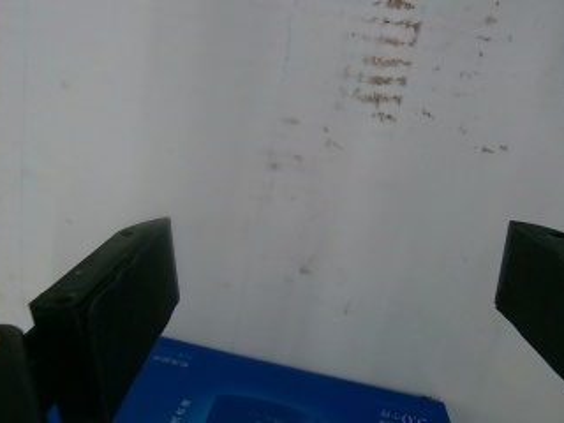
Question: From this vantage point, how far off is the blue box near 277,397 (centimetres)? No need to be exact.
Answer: 26cm.

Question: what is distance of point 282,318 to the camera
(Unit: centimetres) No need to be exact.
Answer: 28cm.

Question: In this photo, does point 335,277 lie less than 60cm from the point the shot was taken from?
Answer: Yes.

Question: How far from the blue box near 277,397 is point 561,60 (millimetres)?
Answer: 276mm.

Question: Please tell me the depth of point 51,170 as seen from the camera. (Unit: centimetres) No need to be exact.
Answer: 28cm.

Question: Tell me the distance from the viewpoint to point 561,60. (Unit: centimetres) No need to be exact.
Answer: 22cm.

